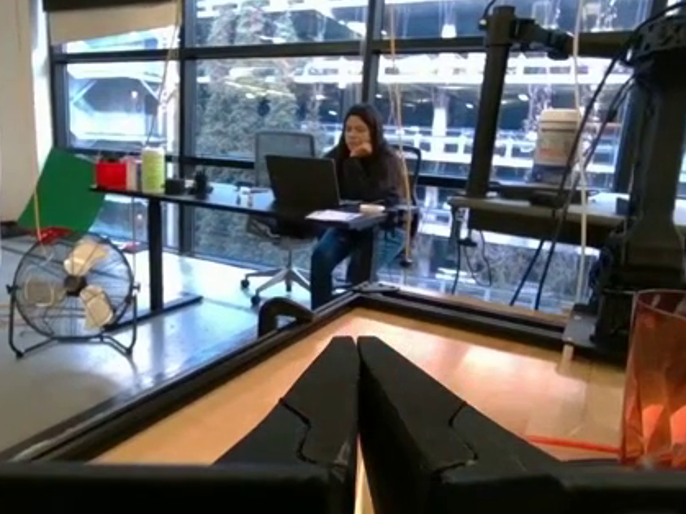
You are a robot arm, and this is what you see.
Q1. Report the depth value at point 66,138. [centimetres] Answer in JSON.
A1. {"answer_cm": 408.4}

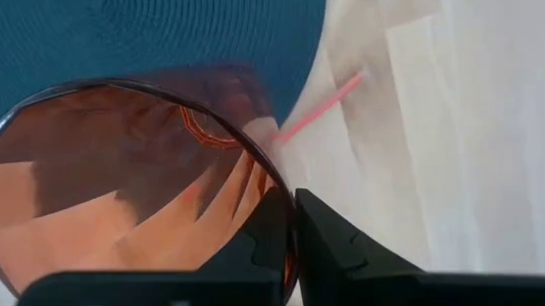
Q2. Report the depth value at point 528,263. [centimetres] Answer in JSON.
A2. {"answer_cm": 31.7}

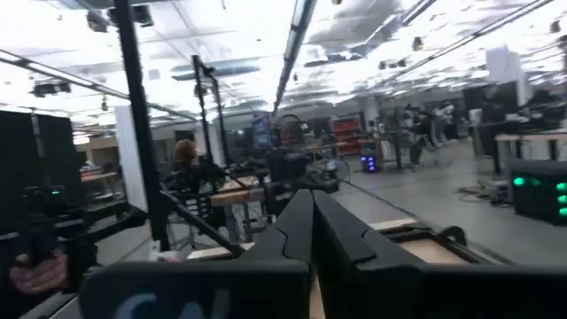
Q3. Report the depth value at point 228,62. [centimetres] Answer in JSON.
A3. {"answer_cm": 516.6}

